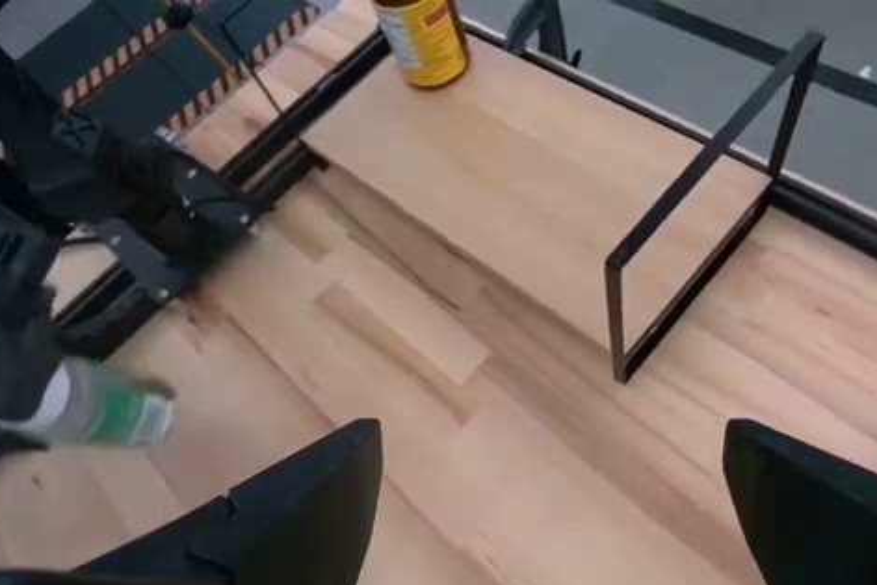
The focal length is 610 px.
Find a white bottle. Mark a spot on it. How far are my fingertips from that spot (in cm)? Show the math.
Where the fingertips would meet: at (560, 439), depth ≈ 10.9 cm
White bottle: at (101, 407), depth ≈ 42.5 cm
Forward = object depth - fingertip depth = 42.5 - 10.9 = 31.6 cm
Right of the fingertips ≈ -29.4 cm
Down from the fingertips ≈ 3.2 cm
Total distance = √(forward² + right² + down²) = √(31.6² + (-29.4)² + 3.2²) = 43.3 cm
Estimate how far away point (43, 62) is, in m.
2.24
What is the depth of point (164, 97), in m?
2.02
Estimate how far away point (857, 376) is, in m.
0.45
